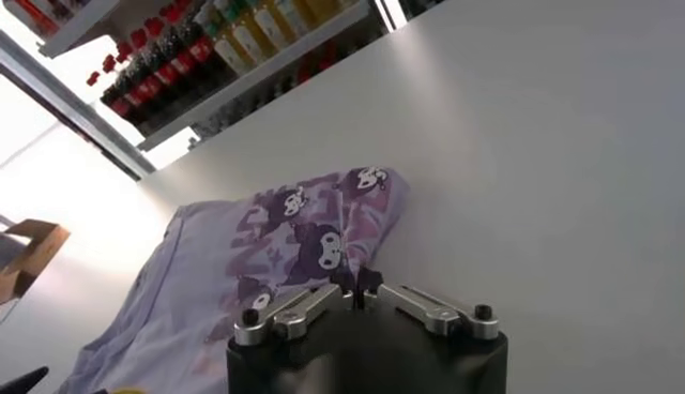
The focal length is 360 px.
Find the distance between the surface at 75,358 and the camera.
A: 8 cm
B: 18 cm
C: 4 cm
D: 36 cm
D

I need to know if the surface at 623,42 is closer than 40 cm to the camera.
A: Yes
B: No
A

If I'm looking through this camera, how far away is the surface at 232,106?
A: 134 cm
B: 30 cm
C: 63 cm
A

From this vantage point, how far off is the surface at 125,81?
A: 158 cm
B: 74 cm
C: 51 cm
D: 108 cm
D

Need depth of the surface at 282,164 from the camera.
A: 63 cm
B: 39 cm
B

nearer the camera? the surface at 58,241 or the surface at 60,41
A: the surface at 60,41
B: the surface at 58,241
A

